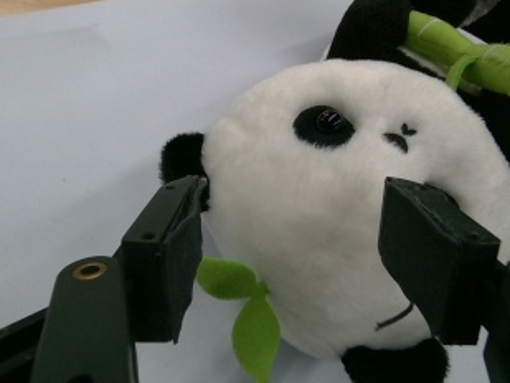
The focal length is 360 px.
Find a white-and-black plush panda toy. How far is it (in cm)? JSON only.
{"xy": [352, 121], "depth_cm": 14.1}
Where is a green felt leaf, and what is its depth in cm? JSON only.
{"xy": [256, 327], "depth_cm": 14.0}
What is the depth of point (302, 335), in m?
0.146
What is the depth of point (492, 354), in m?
0.065
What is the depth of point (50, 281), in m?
0.167
